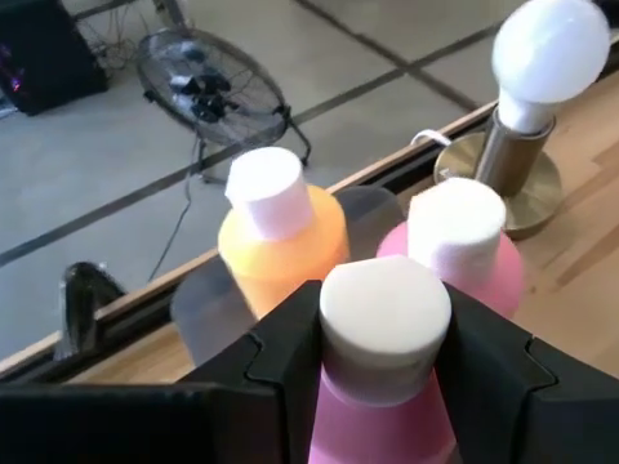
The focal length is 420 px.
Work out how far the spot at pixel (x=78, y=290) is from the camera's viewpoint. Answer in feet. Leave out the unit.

1.0

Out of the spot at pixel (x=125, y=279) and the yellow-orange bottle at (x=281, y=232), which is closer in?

yellow-orange bottle at (x=281, y=232)

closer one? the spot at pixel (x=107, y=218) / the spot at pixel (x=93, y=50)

spot at pixel (x=107, y=218)

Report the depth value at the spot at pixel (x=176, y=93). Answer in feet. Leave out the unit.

4.8

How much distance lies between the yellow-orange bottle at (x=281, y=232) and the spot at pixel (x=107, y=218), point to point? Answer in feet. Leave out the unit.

5.8

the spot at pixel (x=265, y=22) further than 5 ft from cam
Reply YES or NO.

YES

